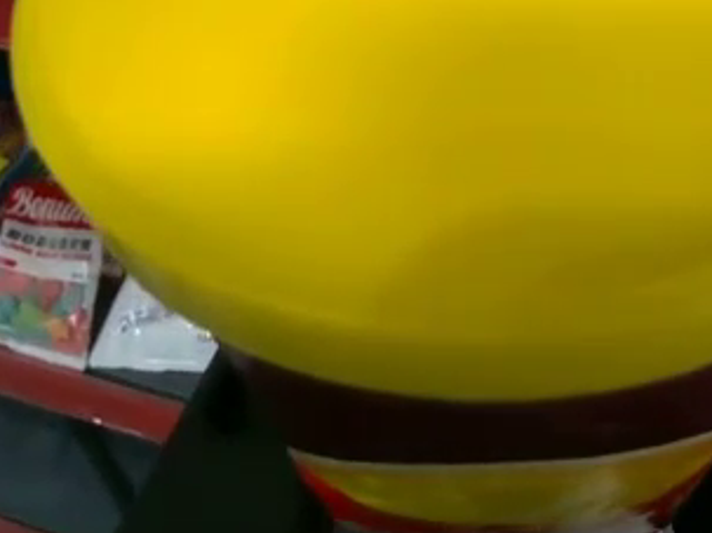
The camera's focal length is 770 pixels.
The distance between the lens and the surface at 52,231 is 0.713 meters.
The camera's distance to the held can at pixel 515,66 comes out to 0.051 meters.
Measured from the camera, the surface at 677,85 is 0.050 meters away.
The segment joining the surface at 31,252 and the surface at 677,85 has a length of 0.727 meters.
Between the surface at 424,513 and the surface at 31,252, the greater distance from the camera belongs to the surface at 31,252.
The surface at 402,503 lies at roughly 0.072 meters from the camera.
